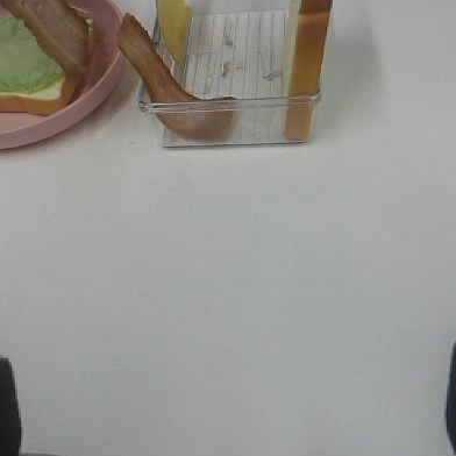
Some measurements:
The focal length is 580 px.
Question: I'm aiming for the bacon located at [58, 27]: left or right from here?
Answer: Left.

Question: Going 22 centimeters along the direction the fingers point: short of the bacon located at [58, 27] still? Answer yes or no.
Answer: Yes.

Question: Before grasping the bread slice located at [310, 14], what lateral and vertical alignment move is needed (cm)?
Answer: 5.8 centimeters to the right; 7.2 centimeters up.

Question: How far forward must the end effector still travel before its fingertips draw level with the bread slice located at [310, 14] (cm)?
Answer: About 28.1 centimeters.

Question: How much do I need to move up or down, in my own frame, to center the gripper on the bacon located at [58, 27] (cm)?
Answer: 6.3 centimeters up.

